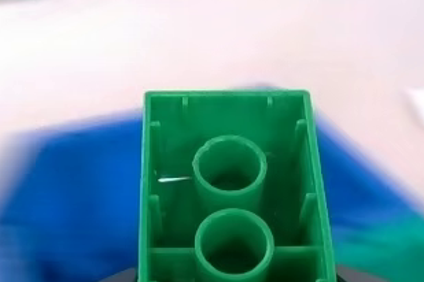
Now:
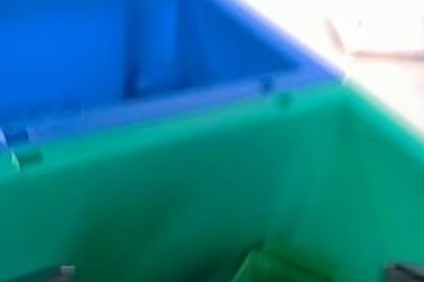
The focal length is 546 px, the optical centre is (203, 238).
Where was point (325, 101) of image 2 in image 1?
[399, 236]
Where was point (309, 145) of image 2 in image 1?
[384, 273]
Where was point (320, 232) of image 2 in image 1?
out of view
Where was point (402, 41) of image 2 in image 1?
out of view
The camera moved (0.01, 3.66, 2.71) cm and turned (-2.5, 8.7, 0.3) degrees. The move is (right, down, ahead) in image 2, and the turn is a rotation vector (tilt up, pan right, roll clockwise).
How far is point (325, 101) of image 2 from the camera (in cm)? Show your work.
Match in image 1: (399, 236)
Lens distortion: small
With the camera's turn undone = (399, 236) rotated by (2.5, -8.7, -0.3) degrees = (310, 212)
Shift in y = 212 − 101 = 111 px
Pixels from centre = 212 − 238 = -26 px
Depth = (focal length × move down − pixels from centre × move ahead) / shift = (546 × 3.66 − (-26) × 2.71) / 111 = (1998.36 − (-70.46)) / 111 = 2068.82 / 111 = 18.6 cm
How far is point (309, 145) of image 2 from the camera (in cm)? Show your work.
Match in image 1: (384, 273)
Lens distortion: small
With the camera's turn undone = (384, 273) rotated by (2.5, -8.7, -0.3) degrees = (296, 248)
Shift in y = 248 − 145 = 103 px
Pixels from centre = 248 − 238 = 10 px
Depth = (focal length × move down − pixels from centre × move ahead) / shift = (546 × 3.66 − 10 × 2.71) / 103 = (1998.36 − 27.1) / 103 = 1971.26 / 103 = 19.1 cm
